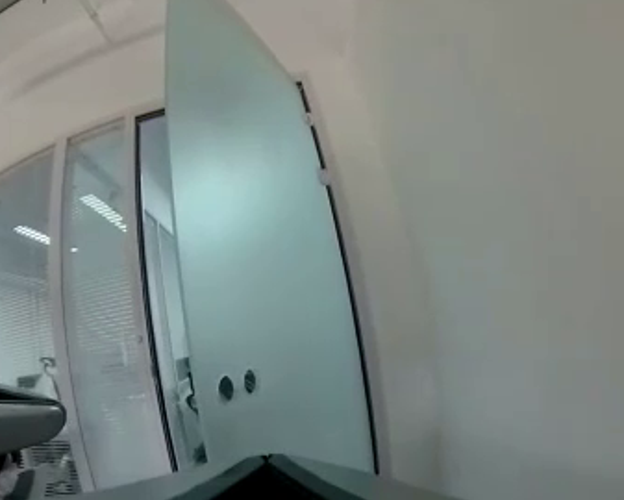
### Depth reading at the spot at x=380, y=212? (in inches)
Roughly 46.1 inches from the viewpoint.

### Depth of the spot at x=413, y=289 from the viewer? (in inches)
Maybe 42.7 inches.

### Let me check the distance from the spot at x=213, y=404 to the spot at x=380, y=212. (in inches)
Around 40.0 inches.

